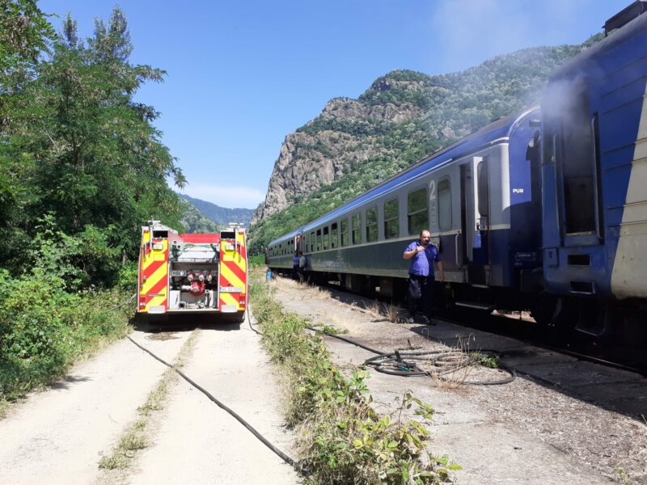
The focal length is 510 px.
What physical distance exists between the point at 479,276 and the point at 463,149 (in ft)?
7.42

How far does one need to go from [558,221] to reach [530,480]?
136 inches

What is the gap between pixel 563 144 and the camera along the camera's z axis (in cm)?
556

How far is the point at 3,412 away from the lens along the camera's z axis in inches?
183

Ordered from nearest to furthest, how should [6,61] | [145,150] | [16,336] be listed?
[6,61] < [16,336] < [145,150]

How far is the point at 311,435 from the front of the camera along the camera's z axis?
345 centimetres

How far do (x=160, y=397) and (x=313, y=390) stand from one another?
1.99 meters

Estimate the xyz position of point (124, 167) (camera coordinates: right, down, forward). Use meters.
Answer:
(-5.80, -2.18, 14.85)

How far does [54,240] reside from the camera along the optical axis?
464 inches

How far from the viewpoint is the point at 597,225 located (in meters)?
4.91

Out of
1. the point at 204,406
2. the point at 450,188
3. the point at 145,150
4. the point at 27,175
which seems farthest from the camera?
the point at 145,150

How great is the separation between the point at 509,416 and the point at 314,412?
154cm

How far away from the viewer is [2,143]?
9.52 m

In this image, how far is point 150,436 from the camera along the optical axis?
404cm

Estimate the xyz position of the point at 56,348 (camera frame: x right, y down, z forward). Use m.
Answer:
(-3.63, 1.44, 6.94)

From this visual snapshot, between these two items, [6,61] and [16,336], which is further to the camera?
[16,336]

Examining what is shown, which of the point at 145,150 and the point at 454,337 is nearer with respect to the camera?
the point at 454,337

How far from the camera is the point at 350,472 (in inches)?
111

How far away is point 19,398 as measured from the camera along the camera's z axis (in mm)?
5141

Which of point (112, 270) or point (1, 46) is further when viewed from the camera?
point (112, 270)

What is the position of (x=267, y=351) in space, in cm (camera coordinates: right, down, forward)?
(-83, 161, 758)

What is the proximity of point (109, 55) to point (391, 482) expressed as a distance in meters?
24.1

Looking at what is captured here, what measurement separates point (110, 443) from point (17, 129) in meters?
11.2
